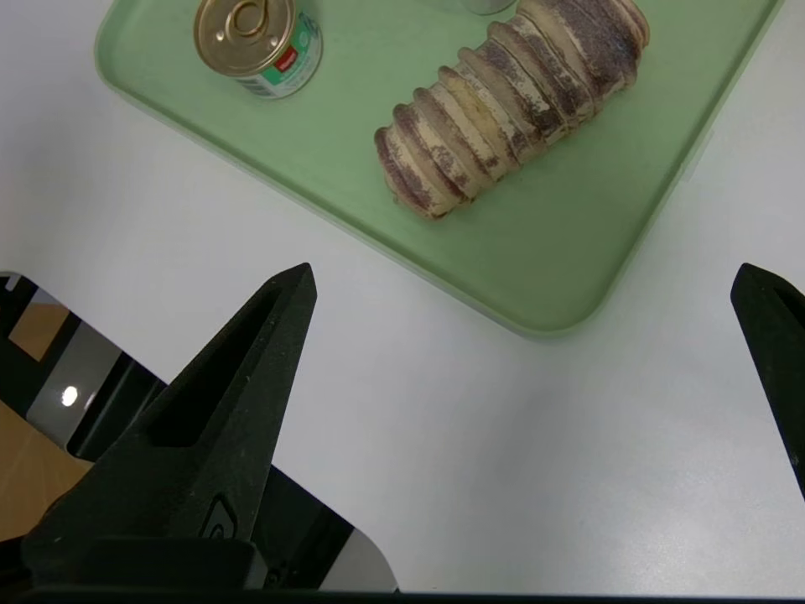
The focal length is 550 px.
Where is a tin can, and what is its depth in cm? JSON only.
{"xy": [256, 36], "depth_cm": 30.8}
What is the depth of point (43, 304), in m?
0.509
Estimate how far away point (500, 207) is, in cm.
30.1
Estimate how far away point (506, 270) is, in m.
0.297
